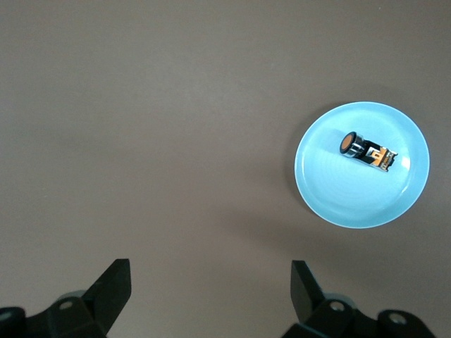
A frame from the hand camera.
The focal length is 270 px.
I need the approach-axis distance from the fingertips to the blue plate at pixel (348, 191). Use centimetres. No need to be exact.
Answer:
I'd say 25 centimetres.
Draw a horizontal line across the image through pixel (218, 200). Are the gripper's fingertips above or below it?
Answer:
In the image, the gripper's fingertips are below pixel (218, 200).
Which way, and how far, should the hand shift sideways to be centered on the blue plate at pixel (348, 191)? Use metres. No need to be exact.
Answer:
For the blue plate at pixel (348, 191): 0.19 metres to the right.
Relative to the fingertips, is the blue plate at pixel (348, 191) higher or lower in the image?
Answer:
In the image, the blue plate at pixel (348, 191) appears higher than the fingertips.
